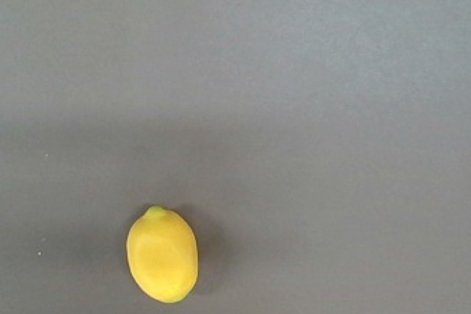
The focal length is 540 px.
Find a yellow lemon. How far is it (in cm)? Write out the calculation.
Location: (163, 264)
Edge pixels: (161, 208), (161, 300)
Span in pixels = 300 - 208 = 92 px
True span ≈ 8.3 cm
Depth = focal length · true span / span in pixels = 540 · 8.3 / 92 = 48.7 cm
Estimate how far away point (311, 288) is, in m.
0.534
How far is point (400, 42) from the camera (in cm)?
46.6
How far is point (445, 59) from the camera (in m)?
0.470
